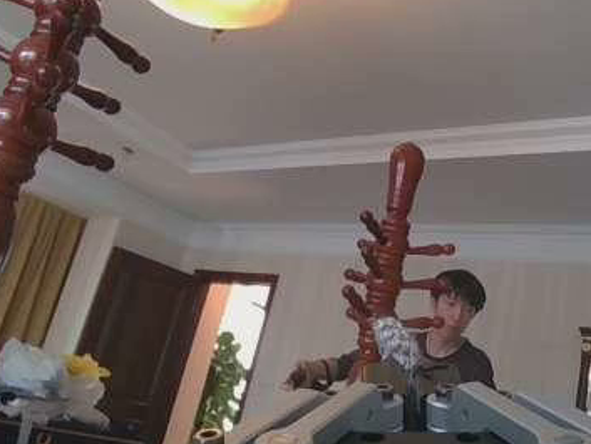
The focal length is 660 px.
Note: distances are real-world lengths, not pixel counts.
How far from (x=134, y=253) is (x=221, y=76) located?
2.281 m

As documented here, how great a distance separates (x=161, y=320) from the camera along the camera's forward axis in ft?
17.656

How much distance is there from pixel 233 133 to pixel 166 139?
55.8 centimetres

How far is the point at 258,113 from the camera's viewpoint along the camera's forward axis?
370.9 centimetres

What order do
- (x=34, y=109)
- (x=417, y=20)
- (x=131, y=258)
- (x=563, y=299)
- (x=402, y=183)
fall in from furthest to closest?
1. (x=131, y=258)
2. (x=563, y=299)
3. (x=417, y=20)
4. (x=402, y=183)
5. (x=34, y=109)

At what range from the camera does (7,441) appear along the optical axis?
3246mm

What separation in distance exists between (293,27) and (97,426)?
7.633 ft

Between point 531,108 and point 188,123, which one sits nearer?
point 531,108

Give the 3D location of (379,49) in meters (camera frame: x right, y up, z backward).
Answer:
(0.362, 0.741, -2.798)

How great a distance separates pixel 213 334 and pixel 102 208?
142.9cm

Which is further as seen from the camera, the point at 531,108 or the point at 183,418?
the point at 183,418

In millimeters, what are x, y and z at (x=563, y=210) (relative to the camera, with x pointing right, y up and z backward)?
(1509, 66, -3552)

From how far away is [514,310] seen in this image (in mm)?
3816

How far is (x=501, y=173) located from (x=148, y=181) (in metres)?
2.753

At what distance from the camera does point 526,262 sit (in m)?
3.882

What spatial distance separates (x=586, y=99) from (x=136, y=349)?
12.537ft

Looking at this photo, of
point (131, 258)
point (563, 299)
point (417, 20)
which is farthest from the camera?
point (131, 258)

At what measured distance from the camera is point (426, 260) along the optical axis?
4318 millimetres

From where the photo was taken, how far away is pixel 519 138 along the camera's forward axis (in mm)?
3045

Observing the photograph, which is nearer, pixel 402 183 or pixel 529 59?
pixel 402 183

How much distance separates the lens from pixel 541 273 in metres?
3.792

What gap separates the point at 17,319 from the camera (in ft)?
16.988

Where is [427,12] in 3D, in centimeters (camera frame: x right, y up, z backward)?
(50.8, 80.4, -247.5)
